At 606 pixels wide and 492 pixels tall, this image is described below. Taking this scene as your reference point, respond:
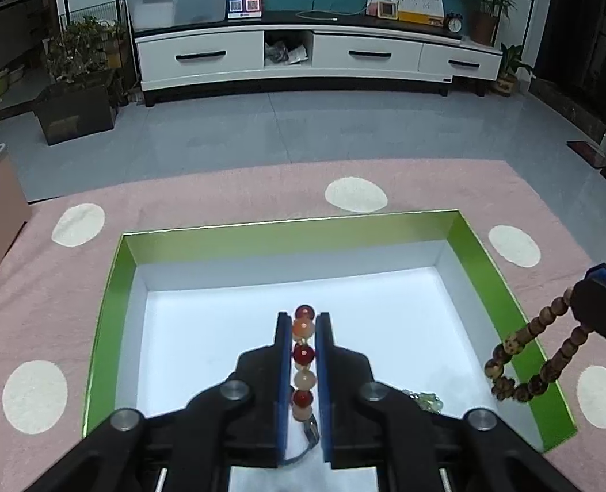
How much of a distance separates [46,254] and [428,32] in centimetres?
193.5

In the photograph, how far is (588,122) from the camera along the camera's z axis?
173.6 cm

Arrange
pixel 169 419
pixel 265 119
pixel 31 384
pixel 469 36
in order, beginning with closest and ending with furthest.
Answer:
1. pixel 169 419
2. pixel 31 384
3. pixel 265 119
4. pixel 469 36

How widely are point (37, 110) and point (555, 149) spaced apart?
264.4 centimetres

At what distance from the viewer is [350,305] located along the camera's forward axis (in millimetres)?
296

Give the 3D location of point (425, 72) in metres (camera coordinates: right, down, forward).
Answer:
(0.678, -0.955, 1.702)

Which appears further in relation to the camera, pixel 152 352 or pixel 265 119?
pixel 265 119

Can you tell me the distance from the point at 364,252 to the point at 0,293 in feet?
1.235

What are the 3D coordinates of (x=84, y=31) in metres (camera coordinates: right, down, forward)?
(-1.060, -1.024, 1.230)

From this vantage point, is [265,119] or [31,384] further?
[265,119]

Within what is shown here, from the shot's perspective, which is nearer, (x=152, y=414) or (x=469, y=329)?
(x=152, y=414)

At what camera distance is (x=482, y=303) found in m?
0.252

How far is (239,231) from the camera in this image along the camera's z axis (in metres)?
0.257

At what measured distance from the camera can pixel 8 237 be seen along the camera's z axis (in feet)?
1.017

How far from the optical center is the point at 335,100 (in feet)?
5.441

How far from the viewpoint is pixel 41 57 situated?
2406 millimetres

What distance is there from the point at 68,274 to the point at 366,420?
0.336 metres

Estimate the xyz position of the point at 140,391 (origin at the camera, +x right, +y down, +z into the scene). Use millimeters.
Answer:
(-120, 110, 228)

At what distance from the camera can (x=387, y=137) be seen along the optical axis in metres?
1.447

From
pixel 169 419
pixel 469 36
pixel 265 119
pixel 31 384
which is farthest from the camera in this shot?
pixel 469 36

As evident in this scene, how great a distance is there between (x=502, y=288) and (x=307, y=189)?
248 millimetres

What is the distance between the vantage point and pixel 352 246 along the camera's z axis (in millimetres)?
288

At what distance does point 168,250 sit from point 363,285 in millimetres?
168
